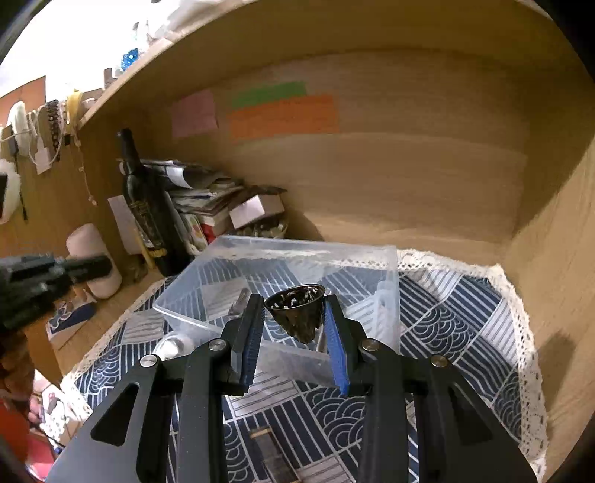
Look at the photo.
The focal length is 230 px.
Which one is deeper in the image, the surface at (176, 130) or the dark metal cup at (296, 311)? Reply in plain English.
The more distant is the surface at (176, 130).
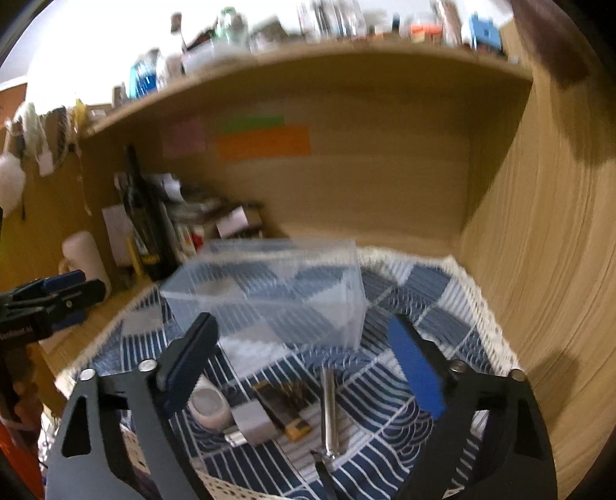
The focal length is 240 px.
Which one is deeper in the image, the surface at (357, 59) or the grey block at (254, 423)? Reply in plain English.
The more distant is the surface at (357, 59).
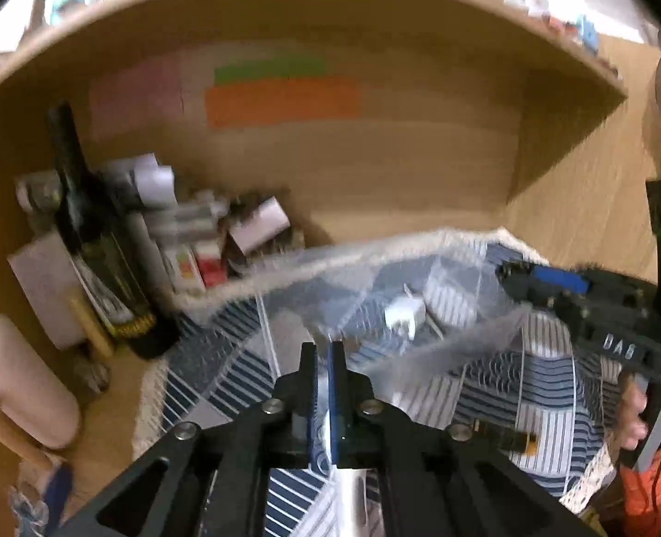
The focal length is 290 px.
Which one is deeper in the image, the surface at (546, 269) or the surface at (277, 241)? Reply in plain English.
The more distant is the surface at (277, 241).
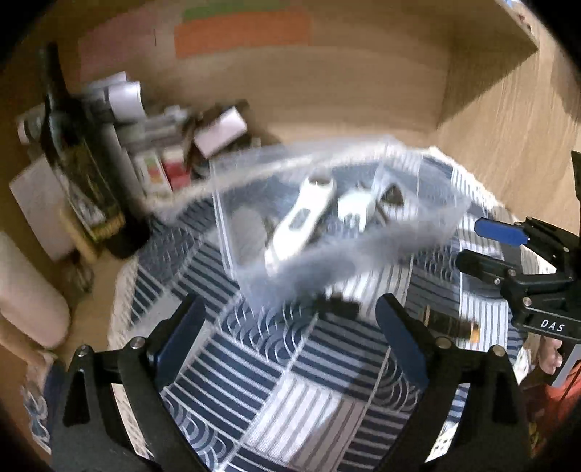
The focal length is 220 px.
Which one is deeper in the image, the cloth at (276, 367) or the surface at (175, 257)? Reply in plain English.
The more distant is the surface at (175, 257).
